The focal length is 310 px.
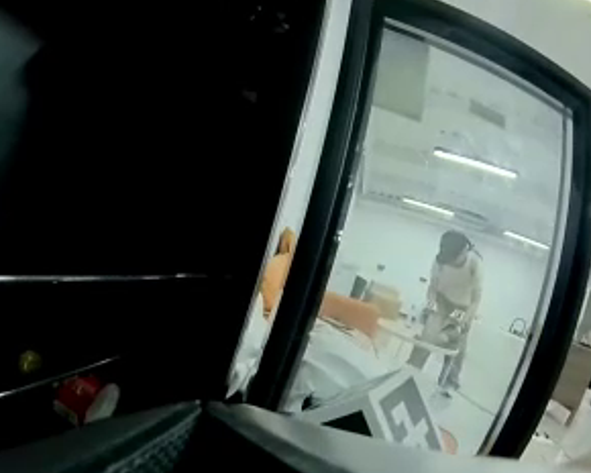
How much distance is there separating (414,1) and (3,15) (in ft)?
1.550

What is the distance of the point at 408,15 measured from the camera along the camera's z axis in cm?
33.7

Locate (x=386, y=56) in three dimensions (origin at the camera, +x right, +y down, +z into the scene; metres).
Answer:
(0.116, -0.210, 0.352)

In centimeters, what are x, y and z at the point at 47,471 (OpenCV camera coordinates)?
(-4.7, 4.9, 3.9)

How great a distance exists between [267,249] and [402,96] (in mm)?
237

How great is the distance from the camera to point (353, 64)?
0.315 m

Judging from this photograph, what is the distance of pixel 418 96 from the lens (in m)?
0.361

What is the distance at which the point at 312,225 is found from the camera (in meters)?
0.311

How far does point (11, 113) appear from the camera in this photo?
9.12 inches

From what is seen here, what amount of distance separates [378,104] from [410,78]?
0.193 feet

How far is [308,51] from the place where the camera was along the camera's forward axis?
1.058ft

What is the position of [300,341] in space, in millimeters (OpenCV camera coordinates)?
(8, 110, 322)

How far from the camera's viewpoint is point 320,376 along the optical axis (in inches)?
15.27

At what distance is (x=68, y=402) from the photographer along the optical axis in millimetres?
235

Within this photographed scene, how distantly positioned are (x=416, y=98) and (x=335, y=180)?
160 mm

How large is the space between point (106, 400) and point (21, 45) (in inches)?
16.39

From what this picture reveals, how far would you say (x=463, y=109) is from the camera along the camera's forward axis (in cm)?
37.5

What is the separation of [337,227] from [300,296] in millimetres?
78
